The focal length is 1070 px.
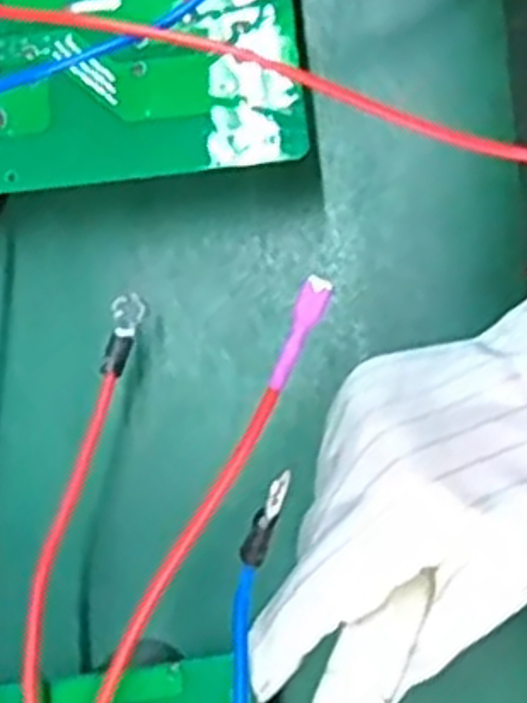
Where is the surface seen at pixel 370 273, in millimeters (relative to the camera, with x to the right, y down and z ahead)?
(39, -29, 394)

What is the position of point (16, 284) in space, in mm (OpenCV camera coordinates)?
(-92, -26, 402)

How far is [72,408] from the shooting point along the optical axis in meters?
0.404

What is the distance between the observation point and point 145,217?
40.2 cm

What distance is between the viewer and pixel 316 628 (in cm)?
33.8

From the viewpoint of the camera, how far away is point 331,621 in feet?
1.100

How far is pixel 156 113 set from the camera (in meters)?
0.349

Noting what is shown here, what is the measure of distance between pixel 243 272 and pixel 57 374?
7.7 centimetres

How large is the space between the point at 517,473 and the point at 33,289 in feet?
0.614

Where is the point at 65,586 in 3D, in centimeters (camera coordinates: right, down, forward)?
(-6.7, 7.7, 38.5)

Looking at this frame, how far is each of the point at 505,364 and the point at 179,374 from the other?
12.0cm

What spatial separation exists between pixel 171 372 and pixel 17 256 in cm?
7.2

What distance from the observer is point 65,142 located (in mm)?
352

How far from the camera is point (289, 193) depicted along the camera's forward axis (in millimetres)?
399

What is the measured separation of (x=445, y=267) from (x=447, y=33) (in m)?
0.090

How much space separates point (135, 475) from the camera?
394mm

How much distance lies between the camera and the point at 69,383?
0.404 m
